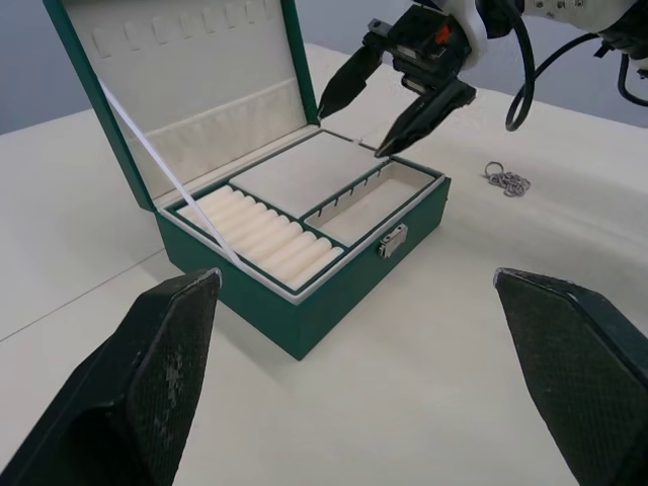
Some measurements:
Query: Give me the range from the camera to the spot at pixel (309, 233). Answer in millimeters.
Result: The spot at pixel (309, 233) sits about 326 mm away.
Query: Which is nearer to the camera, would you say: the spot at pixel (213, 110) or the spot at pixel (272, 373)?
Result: The closer one is the spot at pixel (272, 373).
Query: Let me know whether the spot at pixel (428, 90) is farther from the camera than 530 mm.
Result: no
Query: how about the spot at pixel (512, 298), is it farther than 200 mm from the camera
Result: no
